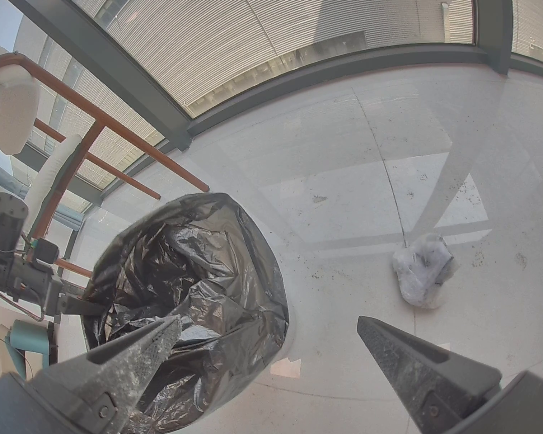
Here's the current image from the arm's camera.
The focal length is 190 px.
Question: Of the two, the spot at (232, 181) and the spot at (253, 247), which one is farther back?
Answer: spot at (232, 181)

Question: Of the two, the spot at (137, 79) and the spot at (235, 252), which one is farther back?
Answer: spot at (137, 79)

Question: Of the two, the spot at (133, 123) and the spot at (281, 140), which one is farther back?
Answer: spot at (133, 123)

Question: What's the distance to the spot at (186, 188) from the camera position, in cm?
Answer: 70.2

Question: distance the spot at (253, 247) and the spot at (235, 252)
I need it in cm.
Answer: 1.8

